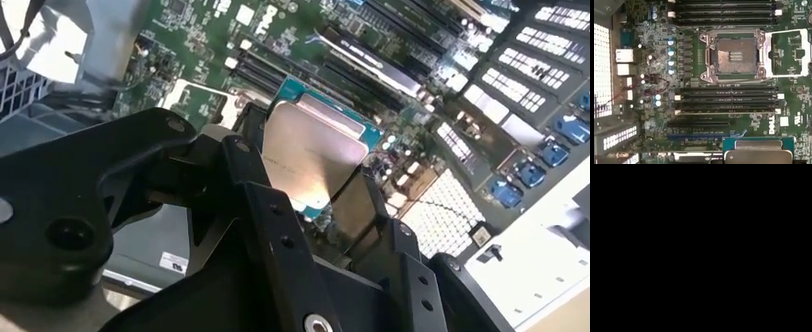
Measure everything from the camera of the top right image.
Operator: which is nearer, point (753,151) or point (645,151)
Robot: point (753,151)
Operator: Measure how far point (753,151) and point (645,151) are from each other. No need to be exact.
Robot: approximately 0.26 meters
Operator: Depth reading at point (598,35)? No need to be exact.
Robot: approximately 0.32 meters
Operator: Determine whether point (805,43) is positioned at a distance of less than 0.1 meters from the camera.
Robot: no
